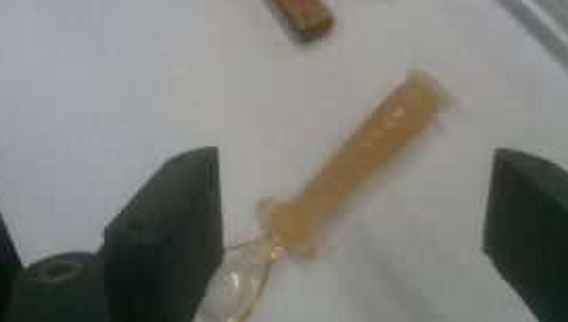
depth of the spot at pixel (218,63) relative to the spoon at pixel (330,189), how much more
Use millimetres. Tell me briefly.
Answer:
It's 30mm farther away.
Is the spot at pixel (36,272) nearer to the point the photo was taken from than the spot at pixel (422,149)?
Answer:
yep
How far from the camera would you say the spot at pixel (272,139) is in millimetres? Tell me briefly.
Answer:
It's about 180mm away.
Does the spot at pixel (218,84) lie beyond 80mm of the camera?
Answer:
yep
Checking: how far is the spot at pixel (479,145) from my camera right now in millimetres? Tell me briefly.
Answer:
Around 171mm.
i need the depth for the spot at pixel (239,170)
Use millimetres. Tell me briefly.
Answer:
It's 178mm away.
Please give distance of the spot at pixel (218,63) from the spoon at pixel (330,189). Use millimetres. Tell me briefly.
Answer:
Straight line: 74mm.
